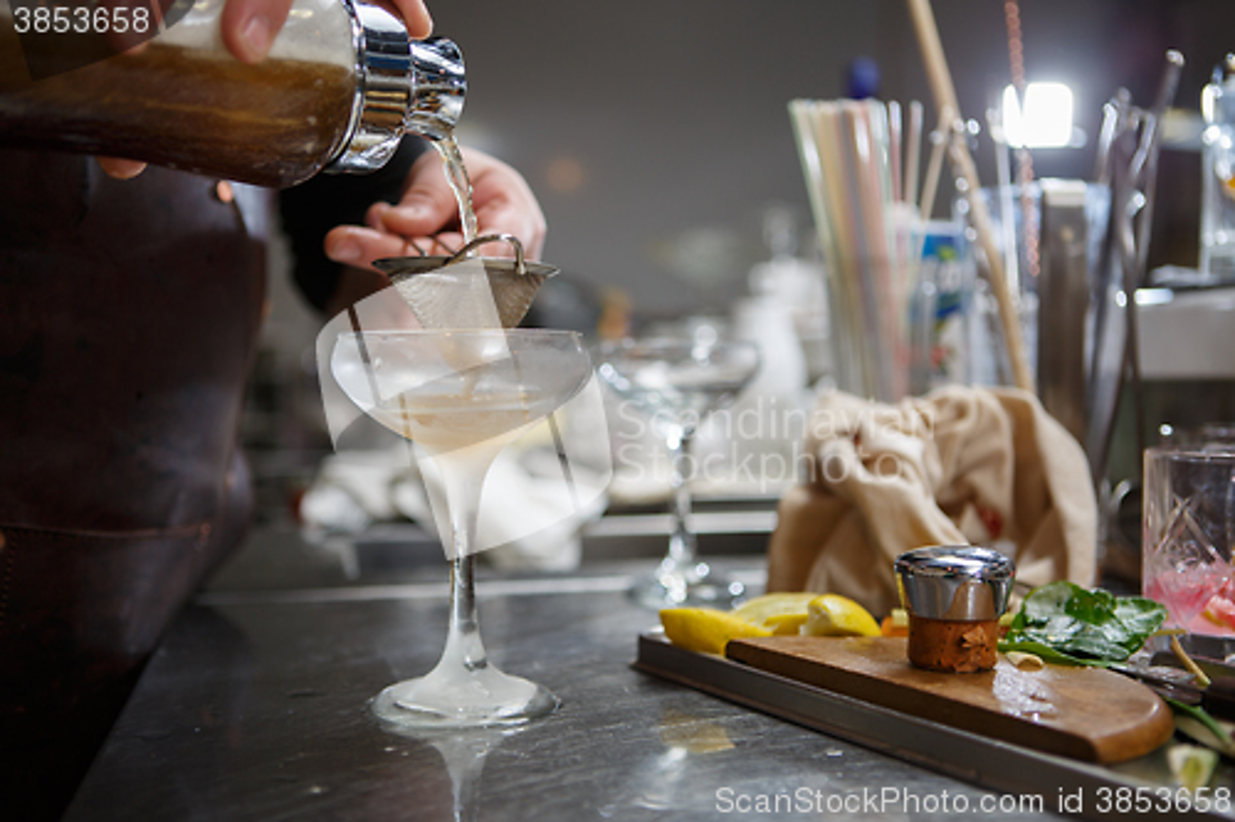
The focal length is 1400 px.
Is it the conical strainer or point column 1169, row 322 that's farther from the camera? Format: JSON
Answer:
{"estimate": "point column 1169, row 322"}
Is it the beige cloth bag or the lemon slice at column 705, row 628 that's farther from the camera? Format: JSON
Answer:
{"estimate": "beige cloth bag"}
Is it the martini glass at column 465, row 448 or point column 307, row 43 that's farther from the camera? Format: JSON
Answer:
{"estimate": "martini glass at column 465, row 448"}
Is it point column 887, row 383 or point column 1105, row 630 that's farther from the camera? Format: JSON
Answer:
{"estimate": "point column 887, row 383"}
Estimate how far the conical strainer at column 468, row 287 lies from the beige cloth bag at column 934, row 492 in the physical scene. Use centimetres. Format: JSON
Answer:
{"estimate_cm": 28.7}
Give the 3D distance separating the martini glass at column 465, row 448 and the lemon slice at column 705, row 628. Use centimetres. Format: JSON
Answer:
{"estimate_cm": 12.9}
